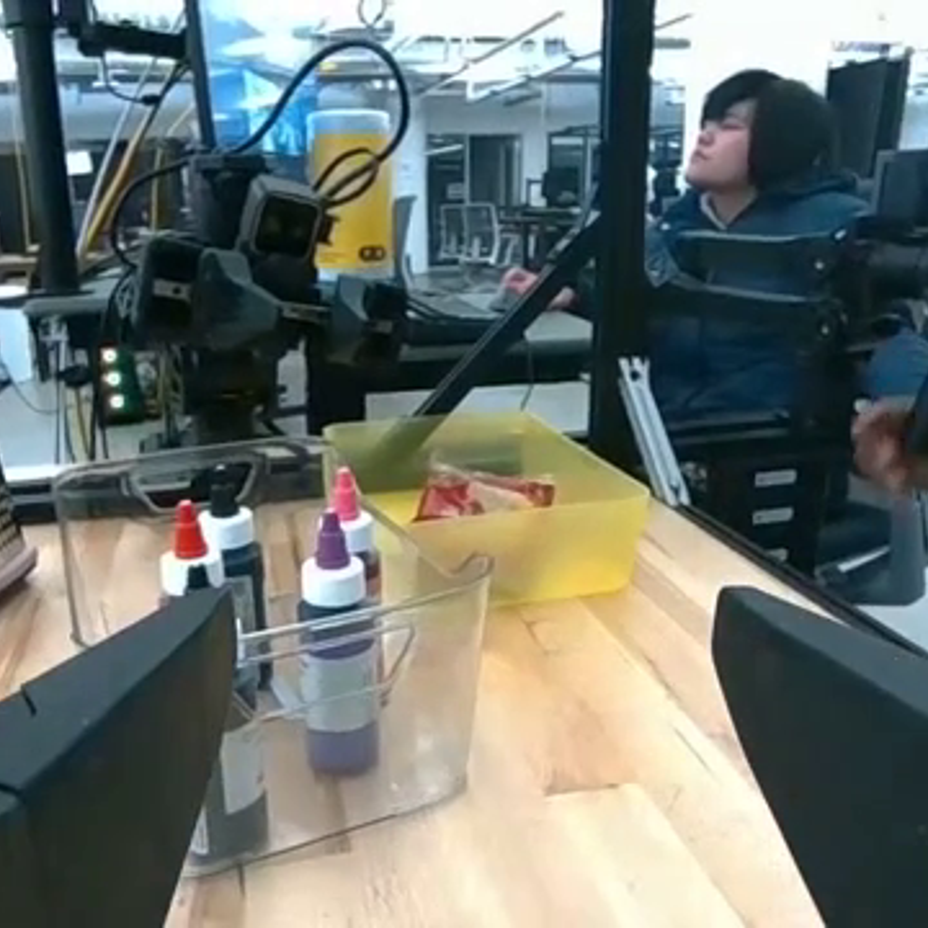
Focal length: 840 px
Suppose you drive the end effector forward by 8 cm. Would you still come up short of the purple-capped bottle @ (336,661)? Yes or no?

yes

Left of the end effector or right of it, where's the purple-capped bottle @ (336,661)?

left

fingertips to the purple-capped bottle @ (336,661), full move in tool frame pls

3.6 cm left, then 11.7 cm down, then 17.1 cm forward

